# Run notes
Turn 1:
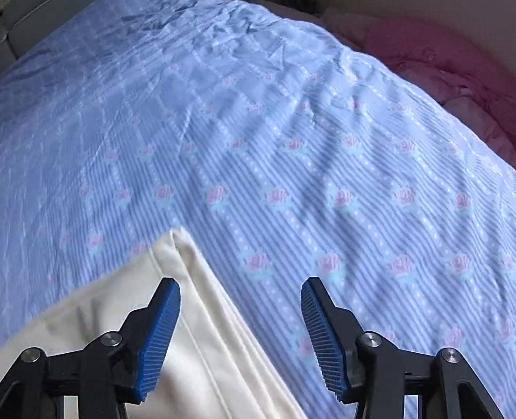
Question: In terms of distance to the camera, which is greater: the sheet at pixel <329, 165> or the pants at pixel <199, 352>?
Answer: sheet

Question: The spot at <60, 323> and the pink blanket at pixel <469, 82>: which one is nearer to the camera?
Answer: spot at <60, 323>

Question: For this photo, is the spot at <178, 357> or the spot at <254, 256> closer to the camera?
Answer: spot at <178, 357>

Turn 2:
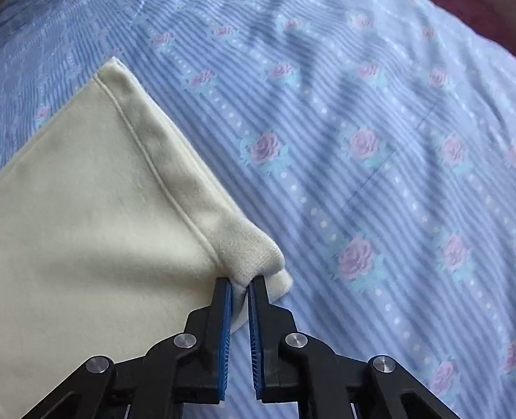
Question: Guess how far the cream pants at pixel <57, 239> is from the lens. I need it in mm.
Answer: 176

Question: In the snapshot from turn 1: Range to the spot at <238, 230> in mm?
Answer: 274

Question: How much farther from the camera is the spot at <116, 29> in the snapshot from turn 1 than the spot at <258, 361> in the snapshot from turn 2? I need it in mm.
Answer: 641

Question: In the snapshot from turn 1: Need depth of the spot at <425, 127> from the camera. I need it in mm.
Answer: 296

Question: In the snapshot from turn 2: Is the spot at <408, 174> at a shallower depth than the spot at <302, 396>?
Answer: No

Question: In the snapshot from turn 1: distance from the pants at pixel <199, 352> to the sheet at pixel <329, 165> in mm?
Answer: 218

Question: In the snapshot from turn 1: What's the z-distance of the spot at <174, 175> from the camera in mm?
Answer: 327

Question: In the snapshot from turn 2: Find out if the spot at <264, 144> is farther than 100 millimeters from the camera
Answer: Yes

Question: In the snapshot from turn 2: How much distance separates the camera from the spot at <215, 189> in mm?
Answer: 157

